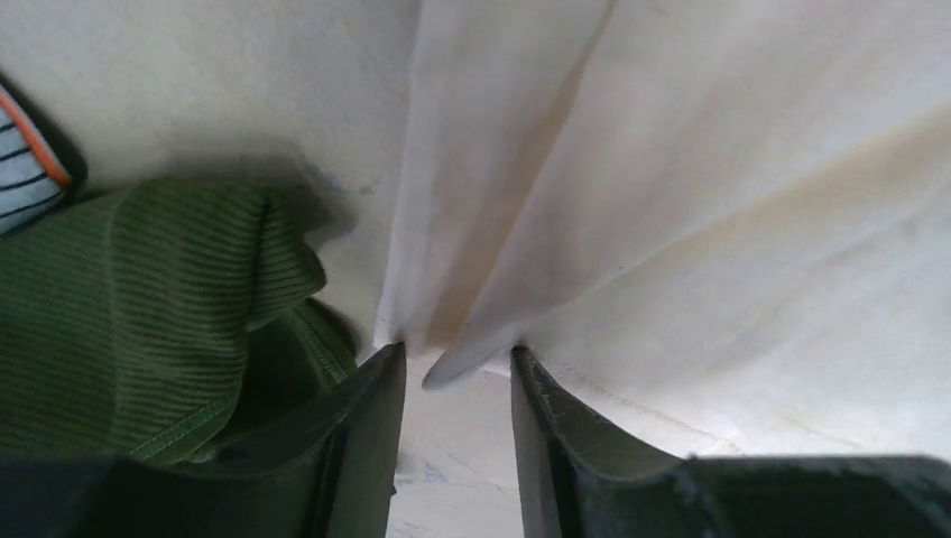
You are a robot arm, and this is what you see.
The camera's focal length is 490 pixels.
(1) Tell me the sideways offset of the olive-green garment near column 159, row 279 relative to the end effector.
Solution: Probably 6.2 cm left.
